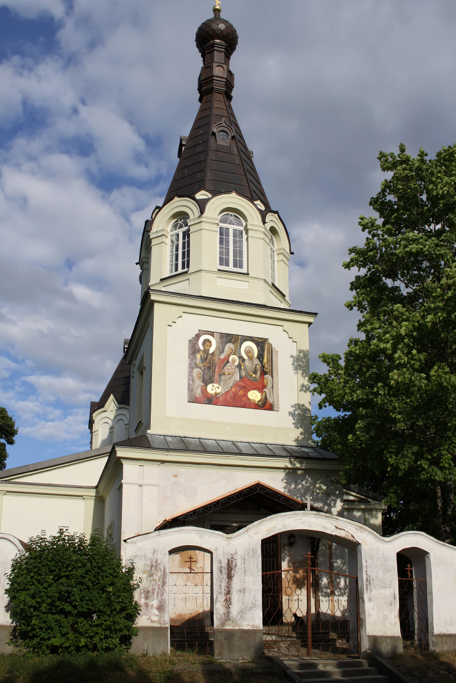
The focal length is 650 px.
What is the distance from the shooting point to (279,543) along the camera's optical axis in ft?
46.2

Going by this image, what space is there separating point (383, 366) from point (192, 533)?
216 inches

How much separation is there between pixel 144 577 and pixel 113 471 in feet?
15.8

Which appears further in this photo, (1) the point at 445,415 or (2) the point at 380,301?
(2) the point at 380,301

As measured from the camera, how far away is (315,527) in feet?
37.1

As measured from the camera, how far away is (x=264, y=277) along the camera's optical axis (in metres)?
17.6

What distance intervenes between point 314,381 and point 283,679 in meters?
7.04

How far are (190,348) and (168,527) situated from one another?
448 cm

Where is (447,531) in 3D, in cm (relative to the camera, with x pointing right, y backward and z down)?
(447, -1318, 387)

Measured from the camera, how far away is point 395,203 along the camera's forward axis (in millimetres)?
15151

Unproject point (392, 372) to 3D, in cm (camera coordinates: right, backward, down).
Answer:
(321, -1259, 61)

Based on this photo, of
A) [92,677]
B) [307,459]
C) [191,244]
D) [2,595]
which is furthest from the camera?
[191,244]

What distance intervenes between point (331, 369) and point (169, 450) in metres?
4.22

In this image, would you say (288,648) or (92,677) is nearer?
(92,677)

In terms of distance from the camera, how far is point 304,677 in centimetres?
972

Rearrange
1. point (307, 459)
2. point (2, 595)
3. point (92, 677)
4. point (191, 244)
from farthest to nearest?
point (191, 244)
point (307, 459)
point (2, 595)
point (92, 677)

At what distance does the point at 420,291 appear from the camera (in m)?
14.7

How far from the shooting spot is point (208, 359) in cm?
1577

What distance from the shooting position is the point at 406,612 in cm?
1372

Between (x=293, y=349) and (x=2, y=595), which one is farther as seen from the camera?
(x=293, y=349)

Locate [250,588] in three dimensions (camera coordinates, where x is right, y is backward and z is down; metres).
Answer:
(0.38, -10.59, 4.06)

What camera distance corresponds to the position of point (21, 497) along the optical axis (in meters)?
18.0

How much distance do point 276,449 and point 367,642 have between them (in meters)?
5.14
